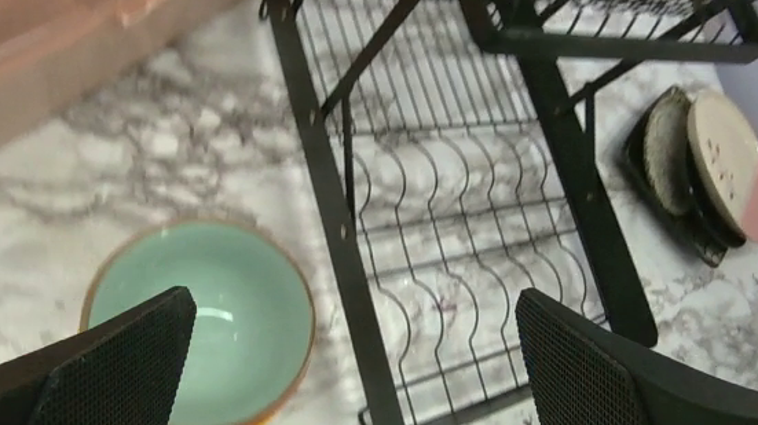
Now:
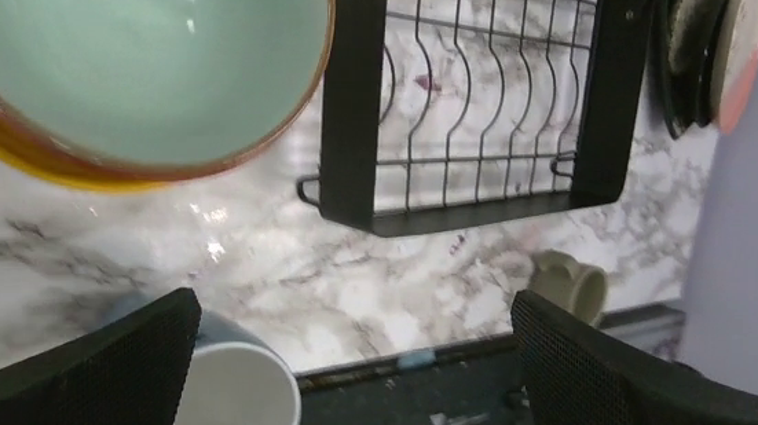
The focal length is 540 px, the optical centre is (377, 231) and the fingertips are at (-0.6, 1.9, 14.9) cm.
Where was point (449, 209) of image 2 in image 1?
[494, 398]
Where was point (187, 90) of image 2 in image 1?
[238, 374]
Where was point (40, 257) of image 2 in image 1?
out of view
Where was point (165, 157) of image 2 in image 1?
[239, 415]
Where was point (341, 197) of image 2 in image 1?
[383, 416]
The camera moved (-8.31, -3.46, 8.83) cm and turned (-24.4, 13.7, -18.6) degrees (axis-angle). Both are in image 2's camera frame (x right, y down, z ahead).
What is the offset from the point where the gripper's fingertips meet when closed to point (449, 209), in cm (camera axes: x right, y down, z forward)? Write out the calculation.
Same point in image 1: (494, 398)
Lens distortion: small
Corrected for the turn = (494, 398) rotated by (24.4, -13.7, 18.6) degrees = (342, 171)
Disparity in x = 342 - 449 = -107 px
Pixels from centre = 342 - 377 = -35 px
Depth = (focal length * move right - pixels from centre * move ahead) / disparity = (540 * (-8.31) - (-35) * 8.83) / (-107) = (-4487.4 - (-309.05)) / (-107) = -4178.35 / (-107) = 39.1 cm
Right of the camera = (x - centre x) * depth / focal length = (449 - 377) * 39.1 / 540 = 5.2 cm
Down from the camera = (y - centre y) * depth / focal length = (209 - 231) * 39.1 / 540 = -1.6 cm
Offset = (right, down, depth) - fingertips = (5.2, -1.6, 39.1) - (-0.6, 1.9, 14.9) = (5.8, -3.5, 24.2) cm
Between the fingers? no
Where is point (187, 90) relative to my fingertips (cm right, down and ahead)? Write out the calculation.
Same point in image 1: (238, 374)
Lens distortion: small
Corrected for the turn = (238, 374) rotated by (24.4, -13.7, 18.6) degrees = (85, 65)
Disparity in x = 85 - 187 = -102 px
Pixels from centre = 85 - 377 = -292 px
Depth = (focal length * move right - pixels from centre * move ahead) / disparity = (540 * (-8.31) - (-292) * 8.83) / (-102) = (-4487.4 - (-2578.36)) / (-102) = -1909.04 / (-102) = 18.7 cm
Right of the camera = (x - centre x) * depth / focal length = (187 - 377) * 18.7 / 540 = -6.6 cm
Down from the camera = (y - centre y) * depth / focal length = (90 - 231) * 18.7 / 540 = -4.9 cm
Offset = (right, down, depth) - fingertips = (-6.6, -4.9, 18.7) - (-0.6, 1.9, 14.9) = (-6.0, -6.8, 3.8) cm
Between the fingers? no
